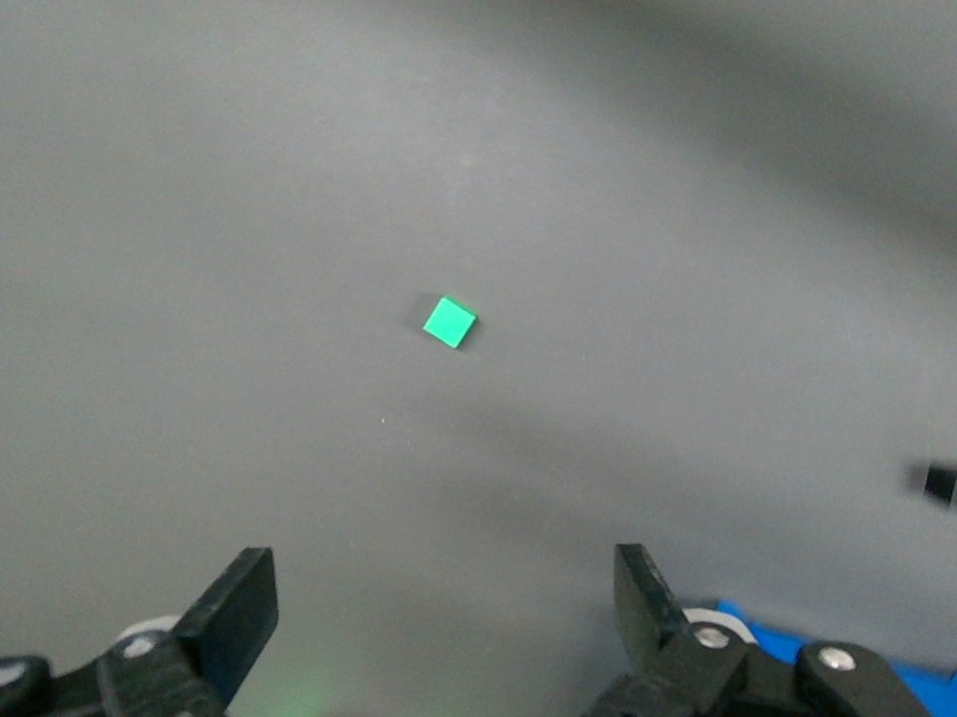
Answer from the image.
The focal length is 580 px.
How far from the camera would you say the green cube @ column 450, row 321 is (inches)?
22.2 inches

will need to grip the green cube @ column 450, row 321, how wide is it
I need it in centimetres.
3.9 centimetres

